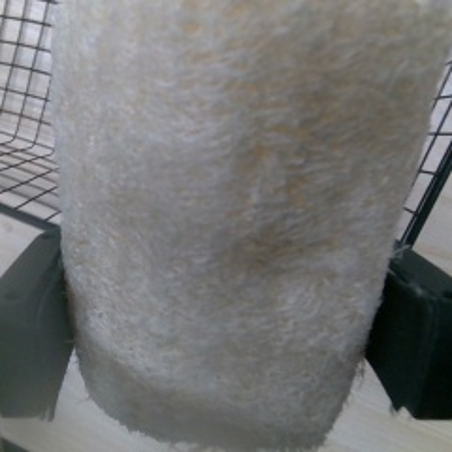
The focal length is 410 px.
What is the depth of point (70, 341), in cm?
8.5
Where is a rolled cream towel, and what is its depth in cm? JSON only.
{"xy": [226, 217], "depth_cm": 5.6}
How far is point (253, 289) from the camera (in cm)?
6.1
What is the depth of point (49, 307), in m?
0.075
